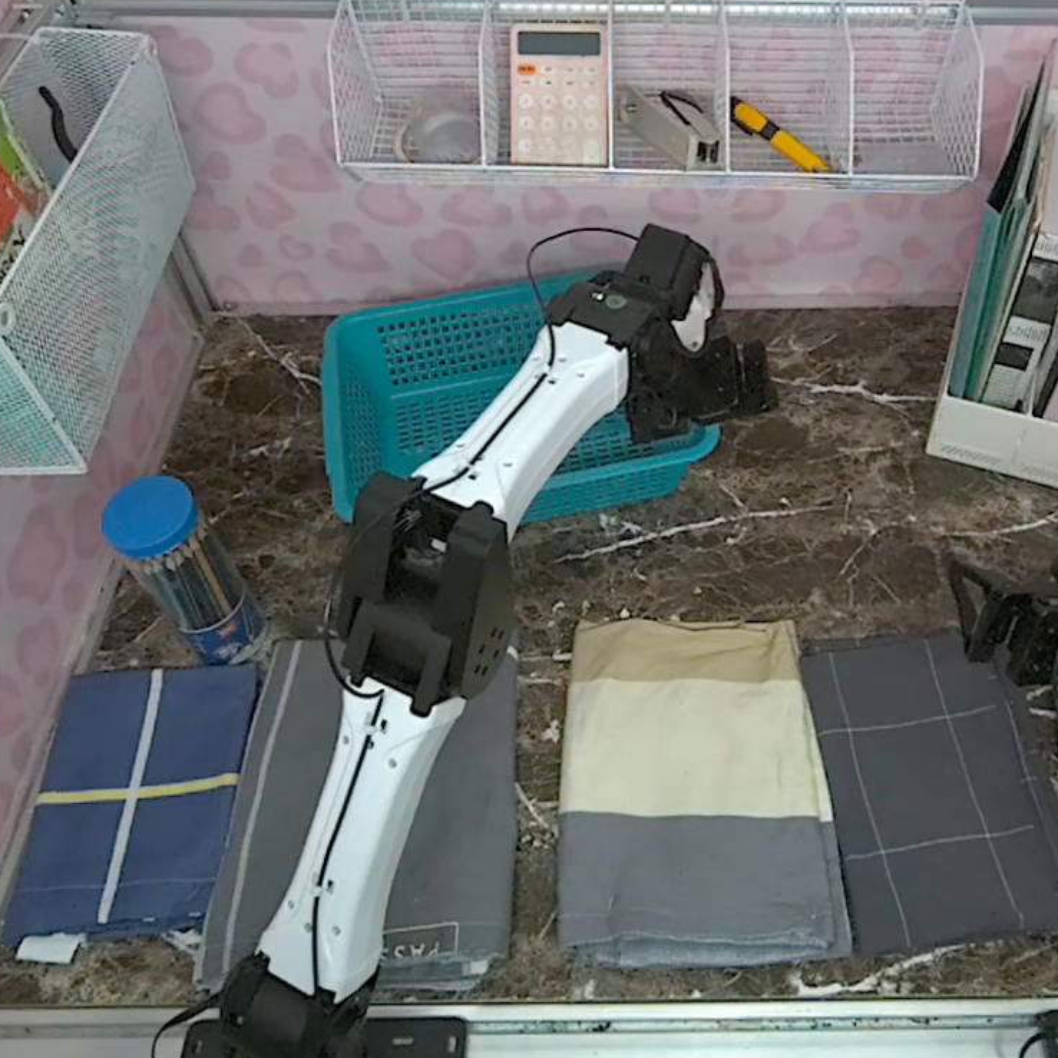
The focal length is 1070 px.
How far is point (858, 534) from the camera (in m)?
1.038
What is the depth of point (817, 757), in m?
0.881
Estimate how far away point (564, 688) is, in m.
0.934
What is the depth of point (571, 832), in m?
0.844
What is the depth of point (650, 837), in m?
0.846
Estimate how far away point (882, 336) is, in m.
1.205
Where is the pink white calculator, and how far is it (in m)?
(558, 119), 0.968 m
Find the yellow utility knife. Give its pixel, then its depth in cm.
(799, 155), 98.9 cm
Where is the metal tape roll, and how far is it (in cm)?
(450, 142), 98.7 cm
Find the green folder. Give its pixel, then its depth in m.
(1004, 238), 0.894 m
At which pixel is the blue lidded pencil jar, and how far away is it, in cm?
(155, 525), 80.7 cm
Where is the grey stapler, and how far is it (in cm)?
(683, 138), 91.0 cm
